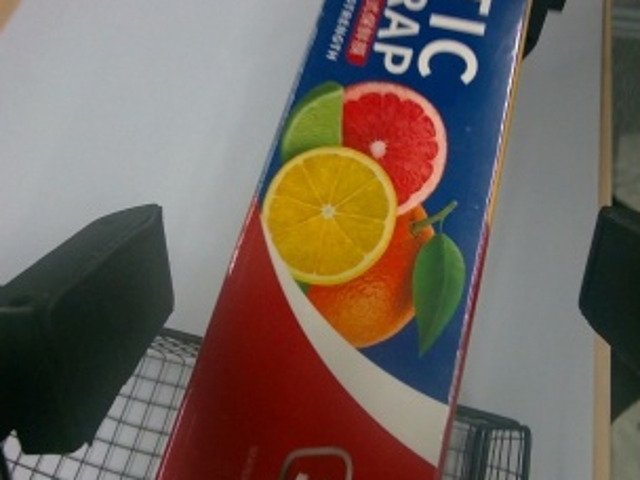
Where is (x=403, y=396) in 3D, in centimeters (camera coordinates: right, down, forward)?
(1.7, 3.1, 9.0)

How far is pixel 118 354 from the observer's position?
0.08 m

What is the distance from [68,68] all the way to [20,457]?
298 mm

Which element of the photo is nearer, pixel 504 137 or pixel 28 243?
pixel 504 137

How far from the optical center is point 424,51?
4.33 inches

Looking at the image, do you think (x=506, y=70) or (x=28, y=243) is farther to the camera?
(x=28, y=243)

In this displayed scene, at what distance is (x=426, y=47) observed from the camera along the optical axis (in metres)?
0.11

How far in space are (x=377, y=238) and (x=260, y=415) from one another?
0.145ft

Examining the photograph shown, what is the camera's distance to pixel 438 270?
0.316ft

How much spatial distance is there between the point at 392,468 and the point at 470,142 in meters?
0.07

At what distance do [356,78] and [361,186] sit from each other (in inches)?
1.10

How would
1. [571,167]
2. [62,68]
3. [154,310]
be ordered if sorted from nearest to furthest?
1. [154,310]
2. [571,167]
3. [62,68]

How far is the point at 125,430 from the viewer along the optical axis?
0.27m

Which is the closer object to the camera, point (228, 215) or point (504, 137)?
point (504, 137)

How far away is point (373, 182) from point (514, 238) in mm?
215

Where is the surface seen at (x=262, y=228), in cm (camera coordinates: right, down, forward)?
(-1.3, -0.3, 10.4)

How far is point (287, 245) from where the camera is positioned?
0.10 metres

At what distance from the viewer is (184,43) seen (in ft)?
1.28

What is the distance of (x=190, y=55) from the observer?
0.38 meters

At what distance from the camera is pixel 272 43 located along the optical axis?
0.38 m

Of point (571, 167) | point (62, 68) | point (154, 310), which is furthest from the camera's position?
point (62, 68)

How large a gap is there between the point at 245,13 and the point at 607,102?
0.979 ft

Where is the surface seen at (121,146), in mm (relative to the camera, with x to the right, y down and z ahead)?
(-150, -71, 354)
